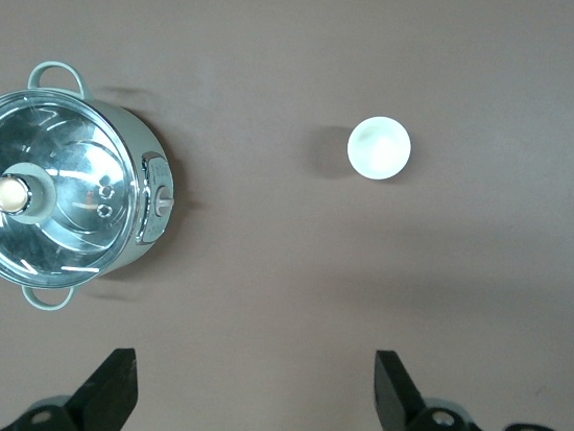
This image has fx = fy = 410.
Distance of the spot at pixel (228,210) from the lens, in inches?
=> 23.9 inches.
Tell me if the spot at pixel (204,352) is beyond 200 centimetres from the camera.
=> nope
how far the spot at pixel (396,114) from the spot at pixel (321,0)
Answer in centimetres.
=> Somewhere around 19.0 centimetres.
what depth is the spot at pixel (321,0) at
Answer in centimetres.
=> Roughly 56.6 centimetres from the viewpoint.
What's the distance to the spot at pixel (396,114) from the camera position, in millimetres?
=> Roughly 578 millimetres from the viewpoint.
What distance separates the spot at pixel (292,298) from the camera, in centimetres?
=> Roughly 61.7 centimetres.
